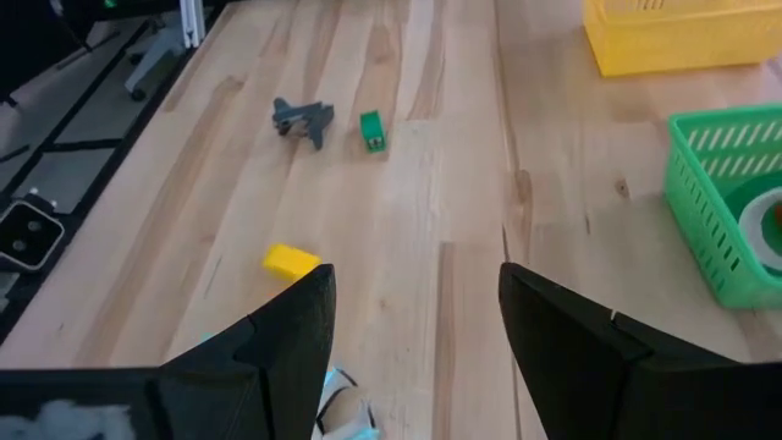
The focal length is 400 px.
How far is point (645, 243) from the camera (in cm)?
25.0
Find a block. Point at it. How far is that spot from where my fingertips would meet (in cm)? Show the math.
Where the fingertips would meet: at (426, 285), depth ≈ 10.9 cm
Block: at (288, 262), depth ≈ 26.8 cm
Ahead = object depth - fingertip depth = 26.8 - 10.9 = 15.9 cm
Right of the fingertips ≈ -7.7 cm
Down from the fingertips ≈ 1.1 cm
Total distance = √(ahead² + right² + down²) = √(15.9² + (-7.7)² + 1.1²) = 17.7 cm
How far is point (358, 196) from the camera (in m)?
0.316
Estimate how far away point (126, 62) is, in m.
2.335
